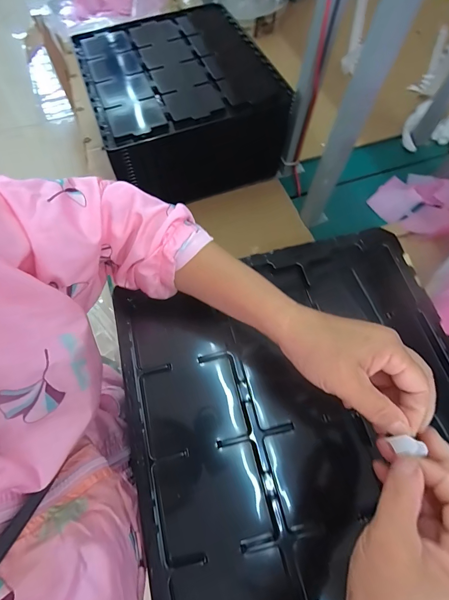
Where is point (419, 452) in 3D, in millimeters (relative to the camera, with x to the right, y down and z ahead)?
(130, 102, 238)

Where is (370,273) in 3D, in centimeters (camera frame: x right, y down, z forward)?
(16.9, -3.4, 39.8)

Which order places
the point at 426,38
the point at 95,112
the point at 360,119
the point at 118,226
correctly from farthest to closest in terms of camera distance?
1. the point at 426,38
2. the point at 95,112
3. the point at 360,119
4. the point at 118,226

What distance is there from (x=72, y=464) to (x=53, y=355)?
117 mm

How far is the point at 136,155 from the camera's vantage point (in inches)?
20.75

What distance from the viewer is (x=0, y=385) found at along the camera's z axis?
177 mm

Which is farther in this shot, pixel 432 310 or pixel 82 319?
pixel 432 310

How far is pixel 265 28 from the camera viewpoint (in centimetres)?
93.9

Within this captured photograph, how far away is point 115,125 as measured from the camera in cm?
53.6

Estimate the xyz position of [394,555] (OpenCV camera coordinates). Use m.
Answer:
(0.098, 0.148, 0.209)

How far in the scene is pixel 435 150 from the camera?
794 millimetres

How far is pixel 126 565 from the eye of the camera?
23.9 cm

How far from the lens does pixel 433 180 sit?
72.9 centimetres

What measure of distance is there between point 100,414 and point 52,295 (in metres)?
0.18

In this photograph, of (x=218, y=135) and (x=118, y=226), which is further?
(x=218, y=135)

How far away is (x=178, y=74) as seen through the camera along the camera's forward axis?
0.58 meters

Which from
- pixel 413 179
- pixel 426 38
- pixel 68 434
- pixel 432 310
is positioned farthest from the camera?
pixel 426 38

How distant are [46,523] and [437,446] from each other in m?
0.28

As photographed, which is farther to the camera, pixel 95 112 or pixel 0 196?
pixel 95 112

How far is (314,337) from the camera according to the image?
240mm

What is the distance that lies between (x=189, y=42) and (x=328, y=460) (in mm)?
774

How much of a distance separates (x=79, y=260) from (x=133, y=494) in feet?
0.77

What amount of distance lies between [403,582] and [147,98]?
68.2 cm
